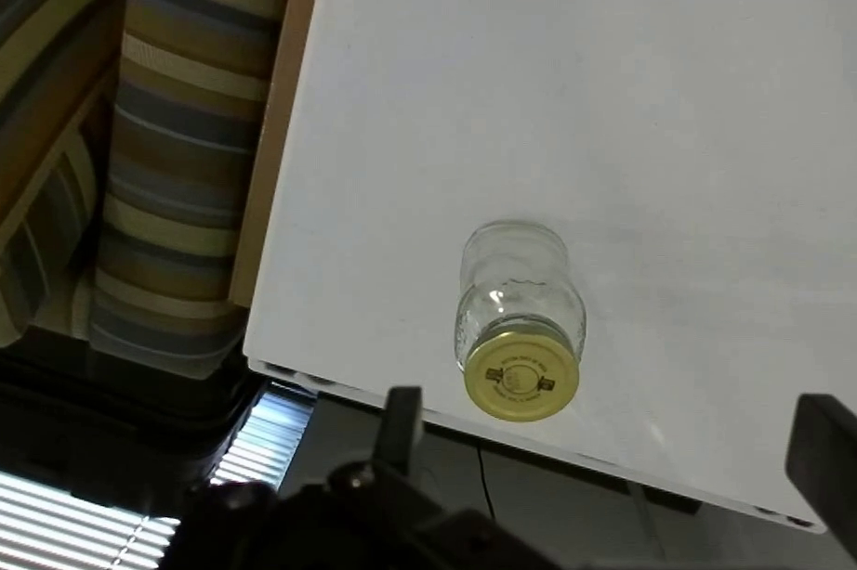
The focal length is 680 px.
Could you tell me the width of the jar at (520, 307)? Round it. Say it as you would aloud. Three inches
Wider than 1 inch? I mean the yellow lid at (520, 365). Yes
